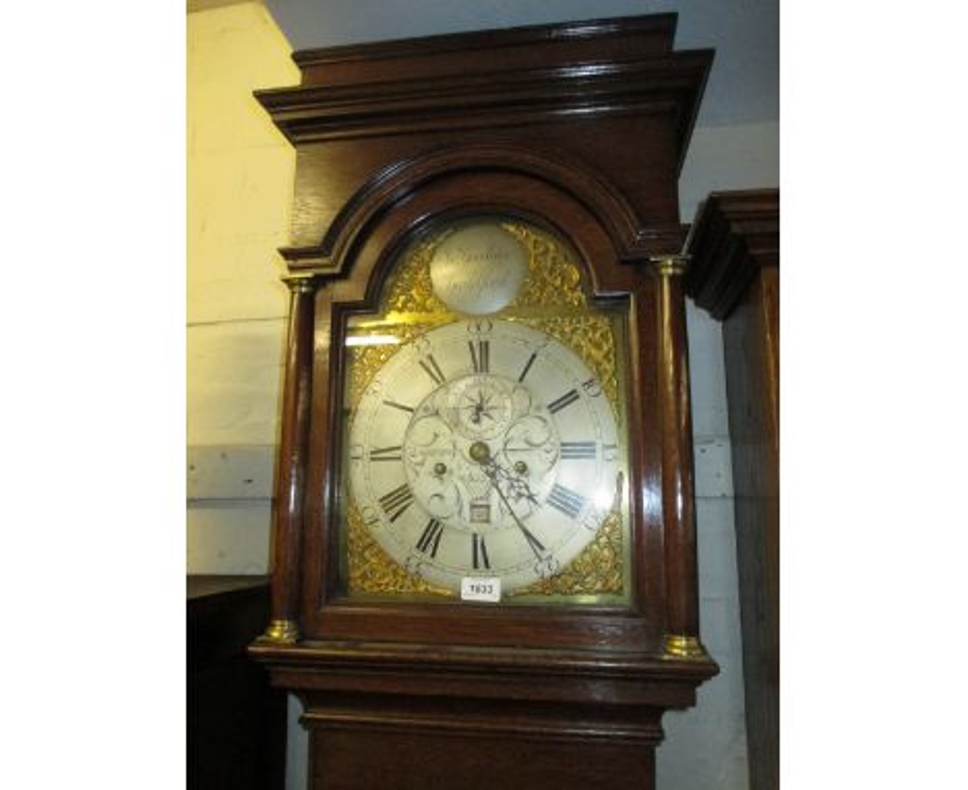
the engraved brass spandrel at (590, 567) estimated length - 120 mm
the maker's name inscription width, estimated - 108 mm
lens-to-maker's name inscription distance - 915 mm
